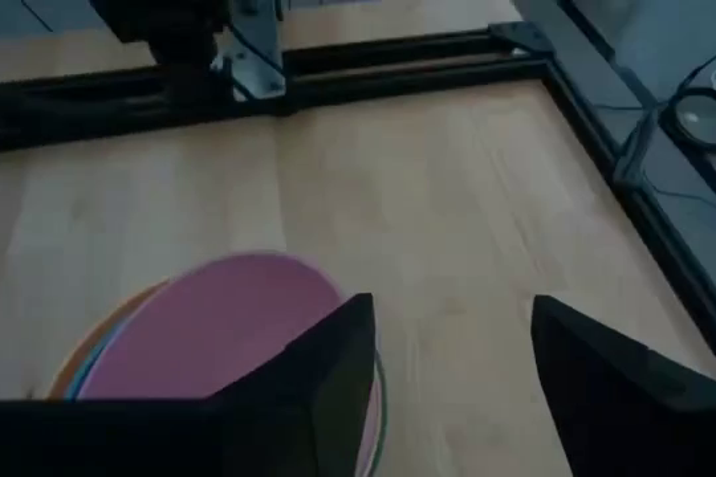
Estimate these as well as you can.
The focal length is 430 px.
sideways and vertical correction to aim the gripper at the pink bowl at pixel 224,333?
Left 4.7 inches, down 3.5 inches

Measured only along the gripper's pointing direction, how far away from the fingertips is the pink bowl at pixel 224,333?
5.0 inches

